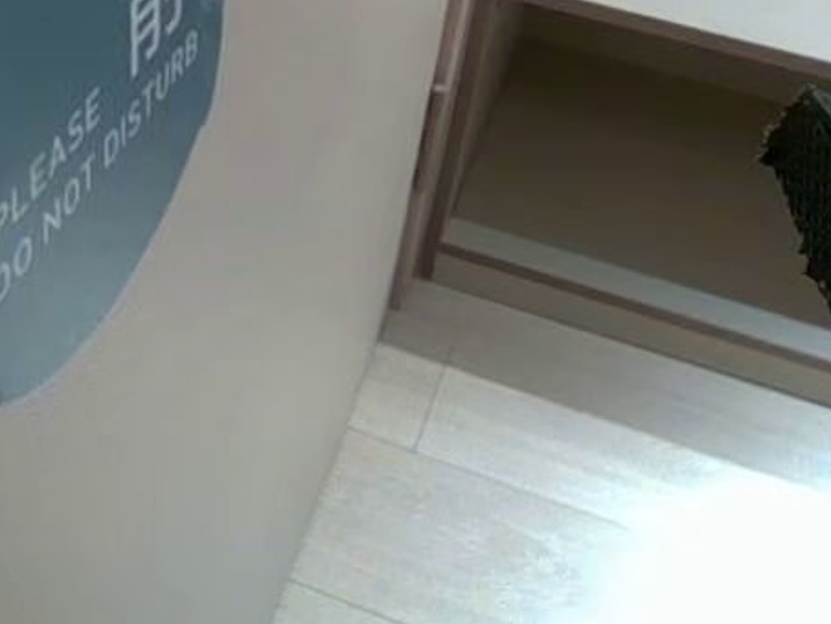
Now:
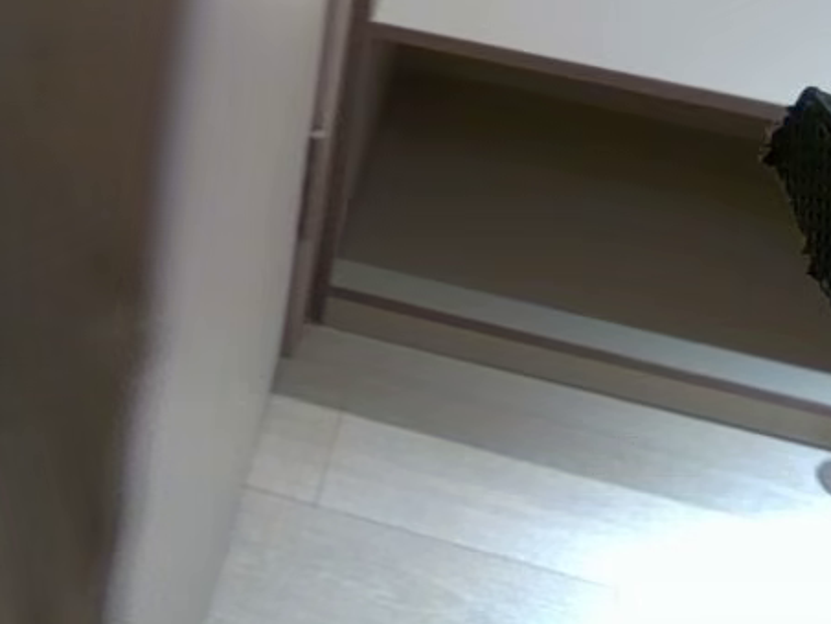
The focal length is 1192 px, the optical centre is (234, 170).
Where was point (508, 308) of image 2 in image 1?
[616, 276]
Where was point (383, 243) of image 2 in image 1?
[495, 204]
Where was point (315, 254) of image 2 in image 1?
[429, 208]
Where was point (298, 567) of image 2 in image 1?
[392, 507]
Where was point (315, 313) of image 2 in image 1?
[424, 269]
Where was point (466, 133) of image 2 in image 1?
[584, 104]
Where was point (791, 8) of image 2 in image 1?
out of view
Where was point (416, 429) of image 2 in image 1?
[516, 387]
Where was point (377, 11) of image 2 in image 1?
out of view
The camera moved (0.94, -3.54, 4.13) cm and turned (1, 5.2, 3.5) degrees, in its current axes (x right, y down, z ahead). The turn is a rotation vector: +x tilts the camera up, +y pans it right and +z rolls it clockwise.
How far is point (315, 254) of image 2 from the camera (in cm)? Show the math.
Match in image 1: (429, 208)
Lens distortion: small
Without the rotation = (429, 208) rotated by (-1, -5.2, -3.5) degrees = (322, 220)
Disparity in y = 220 - 254 = -34 px
Pixels from centre = 220 - 170 = 50 px
Depth = (focal length * move down - pixels from centre * move ahead) / disparity = (1192 * (-3.54) - 50 * 4.13) / (-34) = (-4219.68 - 206.5) / (-34) = -4426.18 / (-34) = 130.2 cm
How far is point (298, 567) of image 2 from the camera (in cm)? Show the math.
Match in image 1: (392, 507)
Lens distortion: small
Without the rotation = (392, 507) rotated by (-1, -5.2, -3.5) degrees = (304, 520)
Disparity in y = 520 - 567 = -47 px
Pixels from centre = 520 - 170 = 350 px
Depth = (focal length * move down - pixels from centre * move ahead) / disparity = (1192 * (-3.54) - 350 * 4.13) / (-47) = (-4219.68 - 1445.5) / (-47) = -5665.18 / (-47) = 120.5 cm
